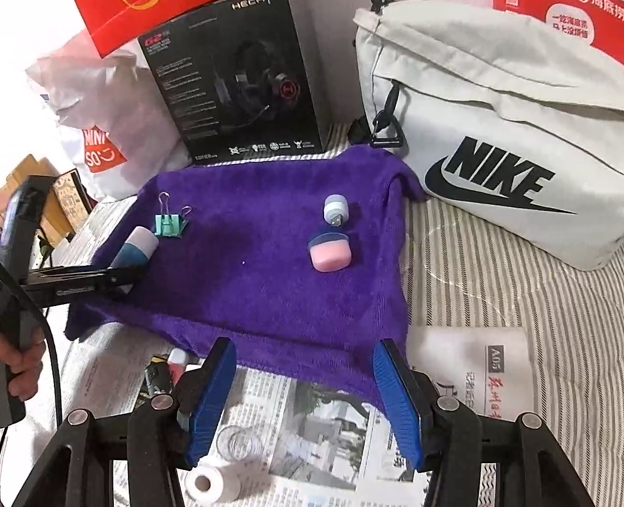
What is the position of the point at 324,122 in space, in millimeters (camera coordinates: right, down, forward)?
(18, -184, 392)

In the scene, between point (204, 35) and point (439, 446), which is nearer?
point (439, 446)

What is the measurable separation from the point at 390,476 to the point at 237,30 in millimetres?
438

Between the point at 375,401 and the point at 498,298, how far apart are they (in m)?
0.133

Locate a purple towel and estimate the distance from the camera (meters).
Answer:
[269, 248], 0.290 meters

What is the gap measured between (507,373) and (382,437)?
0.326 feet

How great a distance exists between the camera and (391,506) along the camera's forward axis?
0.133 metres

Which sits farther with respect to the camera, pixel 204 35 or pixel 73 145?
pixel 73 145

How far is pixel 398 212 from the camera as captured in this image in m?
0.251

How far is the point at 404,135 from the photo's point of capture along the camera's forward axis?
255 mm

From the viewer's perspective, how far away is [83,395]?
8.60 inches

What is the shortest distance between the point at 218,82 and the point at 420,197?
0.927ft

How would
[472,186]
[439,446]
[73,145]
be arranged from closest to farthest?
[439,446], [472,186], [73,145]

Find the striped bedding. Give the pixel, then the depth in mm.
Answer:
(493, 277), 227 mm

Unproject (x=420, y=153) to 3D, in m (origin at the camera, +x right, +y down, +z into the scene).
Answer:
(0.101, -0.093, 0.256)

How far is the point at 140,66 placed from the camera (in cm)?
35.0

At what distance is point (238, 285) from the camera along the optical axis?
26.7cm

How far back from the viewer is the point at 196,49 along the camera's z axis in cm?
28.8

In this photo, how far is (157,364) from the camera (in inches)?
8.02
